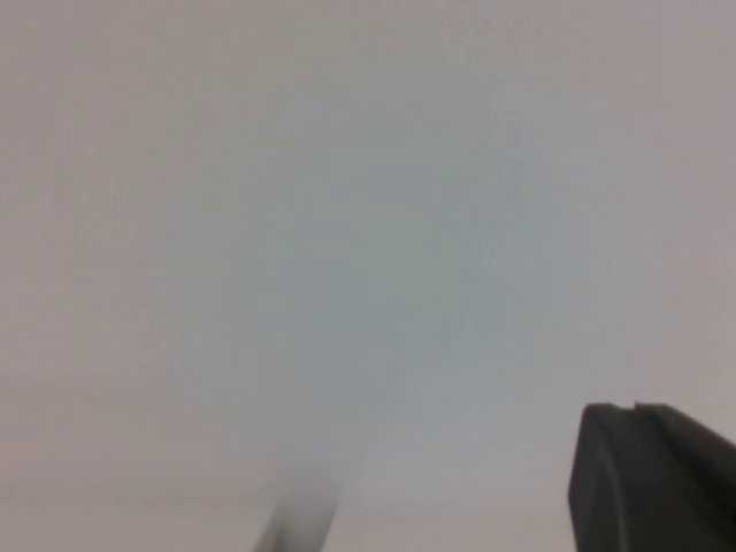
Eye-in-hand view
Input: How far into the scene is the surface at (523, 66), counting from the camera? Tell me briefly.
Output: From where the picture was taken, the surface at (523, 66) is about 47.9 cm away.
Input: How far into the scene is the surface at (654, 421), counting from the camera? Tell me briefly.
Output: From where the picture was taken, the surface at (654, 421) is about 10.7 cm away.
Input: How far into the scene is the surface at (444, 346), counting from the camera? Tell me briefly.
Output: From where the picture was taken, the surface at (444, 346) is about 54.0 cm away.
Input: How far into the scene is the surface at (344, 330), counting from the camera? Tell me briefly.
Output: From where the picture was taken, the surface at (344, 330) is about 53.8 cm away.
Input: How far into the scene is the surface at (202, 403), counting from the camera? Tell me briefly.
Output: From where the picture was taken, the surface at (202, 403) is about 56.2 cm away.
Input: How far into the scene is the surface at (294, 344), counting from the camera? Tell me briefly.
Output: From where the picture was taken, the surface at (294, 344) is about 54.3 cm away.
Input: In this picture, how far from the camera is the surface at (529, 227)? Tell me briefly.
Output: The camera sees the surface at (529, 227) at a depth of 51.1 cm.
